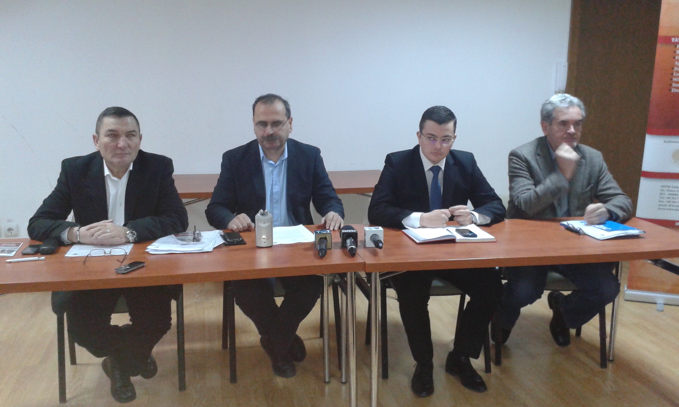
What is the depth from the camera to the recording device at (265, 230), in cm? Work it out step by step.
Edge pixels: (263, 209), (263, 247)
True size parallel to the image plane ≈ 14.9 cm
Size in the image = 247 − 209 = 38 px
Focal length ≈ 570 px
Distance from the camera = focal length × true size / size in the image = 570 × 14.9 / 38 = 223.5 cm
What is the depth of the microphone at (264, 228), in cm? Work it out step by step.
Edge pixels: (263, 209), (263, 247)
True size parallel to the image plane ≈ 14.8 cm
Size in the image = 247 − 209 = 38 px
Distance from the camera = focal length × true size / size in the image = 570 × 14.8 / 38 = 222.0 cm
